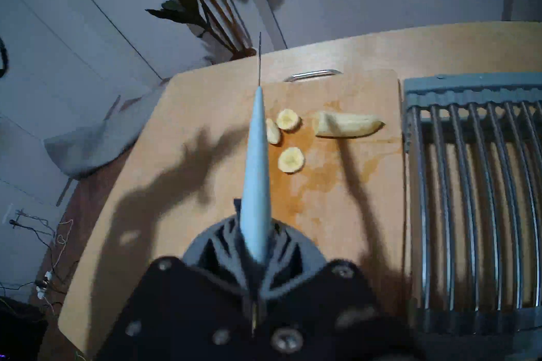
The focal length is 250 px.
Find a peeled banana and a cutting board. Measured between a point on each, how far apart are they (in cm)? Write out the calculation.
Peeled banana: at (333, 125), depth ≈ 29.9 cm
Cutting board: at (180, 180), depth ≈ 41.4 cm
Offset across the image ≈ 23.3 cm
Depth offset = 41.4 − 29.9 = 11.5 cm
Total distance = √(offset across the image² + depth offset²) = √(23.3² + 11.5²) = 26.0 cm
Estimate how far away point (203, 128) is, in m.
0.463
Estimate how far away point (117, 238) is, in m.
0.403
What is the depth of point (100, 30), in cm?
182.4
